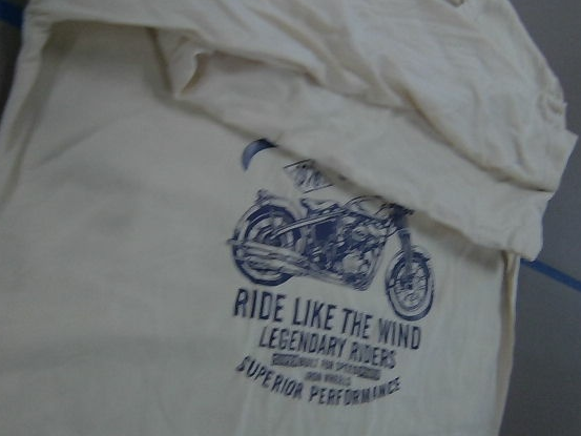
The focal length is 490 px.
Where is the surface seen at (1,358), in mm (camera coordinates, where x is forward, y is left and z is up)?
(211, 127, -62)

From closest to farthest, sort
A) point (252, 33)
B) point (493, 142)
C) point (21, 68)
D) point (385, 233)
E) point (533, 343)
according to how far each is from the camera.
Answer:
point (21, 68)
point (252, 33)
point (385, 233)
point (493, 142)
point (533, 343)

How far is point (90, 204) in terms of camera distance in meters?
0.234

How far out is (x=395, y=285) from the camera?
1.156 ft

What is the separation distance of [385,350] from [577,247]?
0.280 m

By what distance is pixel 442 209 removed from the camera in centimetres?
36.4

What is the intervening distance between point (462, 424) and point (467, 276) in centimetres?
11.8

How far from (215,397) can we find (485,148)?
284 millimetres

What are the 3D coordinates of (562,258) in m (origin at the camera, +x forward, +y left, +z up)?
(0.484, -0.265, -0.040)

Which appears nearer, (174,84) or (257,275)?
(174,84)

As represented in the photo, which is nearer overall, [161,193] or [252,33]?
[161,193]

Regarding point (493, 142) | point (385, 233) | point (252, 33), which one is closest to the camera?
point (252, 33)

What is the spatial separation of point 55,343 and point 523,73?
427 millimetres

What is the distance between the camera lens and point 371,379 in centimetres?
33.1

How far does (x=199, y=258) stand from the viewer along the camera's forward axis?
0.871ft

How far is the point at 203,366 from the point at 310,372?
74 mm

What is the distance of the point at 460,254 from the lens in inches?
15.53

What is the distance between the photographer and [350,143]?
32.3 centimetres

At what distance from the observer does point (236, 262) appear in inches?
10.97

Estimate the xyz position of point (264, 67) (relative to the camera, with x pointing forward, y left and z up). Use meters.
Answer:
(0.286, 0.015, 0.088)

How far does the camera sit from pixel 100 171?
0.237 m

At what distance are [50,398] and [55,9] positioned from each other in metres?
0.180

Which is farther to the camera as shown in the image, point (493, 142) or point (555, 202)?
point (555, 202)
